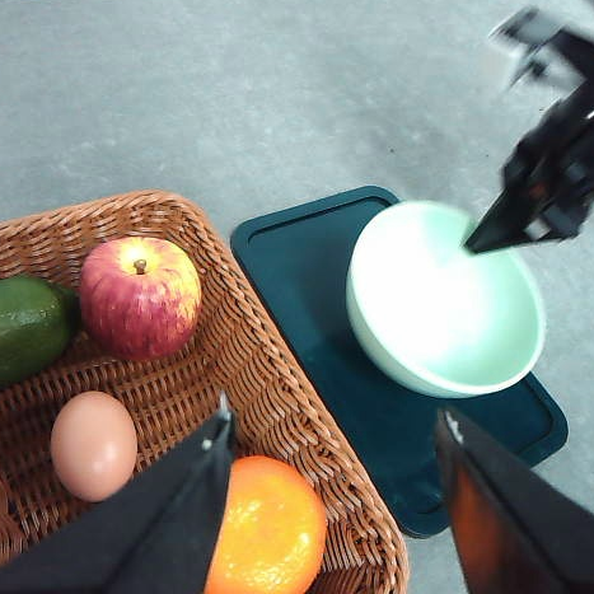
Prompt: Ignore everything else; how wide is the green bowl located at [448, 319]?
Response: 14.2 cm

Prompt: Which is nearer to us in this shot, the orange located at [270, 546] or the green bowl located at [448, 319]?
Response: The orange

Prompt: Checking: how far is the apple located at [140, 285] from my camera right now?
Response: 33.1 cm

